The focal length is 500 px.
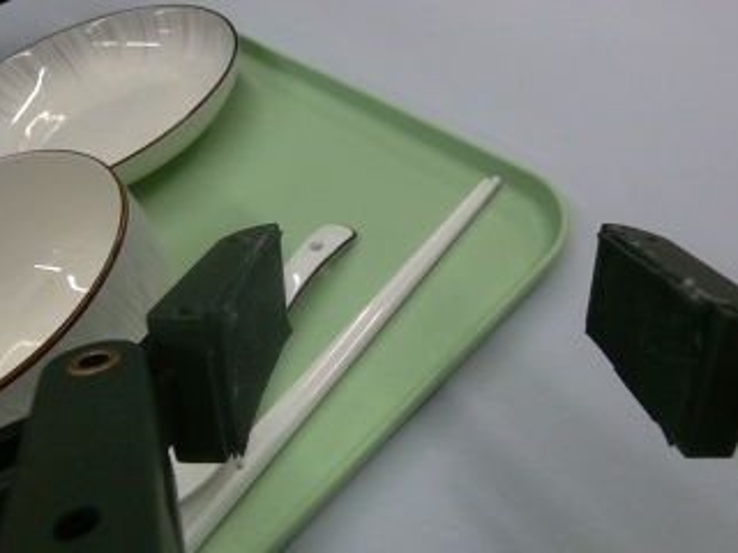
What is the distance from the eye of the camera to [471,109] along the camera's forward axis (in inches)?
10.28

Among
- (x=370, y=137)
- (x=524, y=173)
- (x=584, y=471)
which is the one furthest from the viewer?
(x=370, y=137)

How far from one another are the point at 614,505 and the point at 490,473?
3.6 centimetres

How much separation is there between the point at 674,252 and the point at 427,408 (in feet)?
0.339

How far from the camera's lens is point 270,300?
0.097 m

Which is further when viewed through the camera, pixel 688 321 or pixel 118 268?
pixel 118 268

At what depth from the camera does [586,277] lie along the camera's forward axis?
0.184m

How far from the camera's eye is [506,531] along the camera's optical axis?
0.140 meters

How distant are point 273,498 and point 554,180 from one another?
16.8cm

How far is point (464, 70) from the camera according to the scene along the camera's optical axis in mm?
284

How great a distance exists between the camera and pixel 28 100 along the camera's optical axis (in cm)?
34.0

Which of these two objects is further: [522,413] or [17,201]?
[17,201]

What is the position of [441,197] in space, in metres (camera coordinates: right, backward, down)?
(0.033, -0.223, -0.036)

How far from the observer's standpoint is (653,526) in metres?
0.131

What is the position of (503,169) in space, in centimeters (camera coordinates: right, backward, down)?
(6.0, -21.7, -4.7)

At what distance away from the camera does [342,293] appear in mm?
203

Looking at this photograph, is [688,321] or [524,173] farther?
[524,173]

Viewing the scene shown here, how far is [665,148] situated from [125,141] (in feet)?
0.967

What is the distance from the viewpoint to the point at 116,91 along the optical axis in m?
0.350

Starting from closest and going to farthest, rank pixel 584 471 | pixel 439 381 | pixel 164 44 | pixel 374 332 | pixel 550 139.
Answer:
1. pixel 584 471
2. pixel 439 381
3. pixel 374 332
4. pixel 550 139
5. pixel 164 44

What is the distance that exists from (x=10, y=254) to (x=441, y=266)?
0.524ft

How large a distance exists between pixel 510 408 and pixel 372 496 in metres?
0.052

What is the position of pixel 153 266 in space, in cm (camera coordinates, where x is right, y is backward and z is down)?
(-7.0, -17.1, -0.3)
